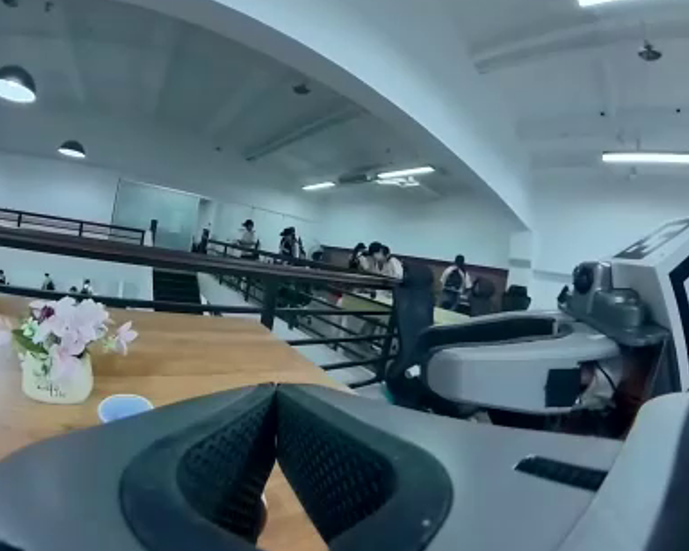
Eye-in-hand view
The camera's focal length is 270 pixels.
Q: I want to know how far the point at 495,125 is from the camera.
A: I'd say 123.7 inches.
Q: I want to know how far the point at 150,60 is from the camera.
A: I'd say 95.5 inches.
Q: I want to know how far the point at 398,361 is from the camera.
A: I'd say 66.8 inches.
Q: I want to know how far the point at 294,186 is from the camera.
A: I'd say 225.7 inches.
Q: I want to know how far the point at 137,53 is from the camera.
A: I'd say 87.6 inches.
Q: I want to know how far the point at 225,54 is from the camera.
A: I'd say 103.5 inches.
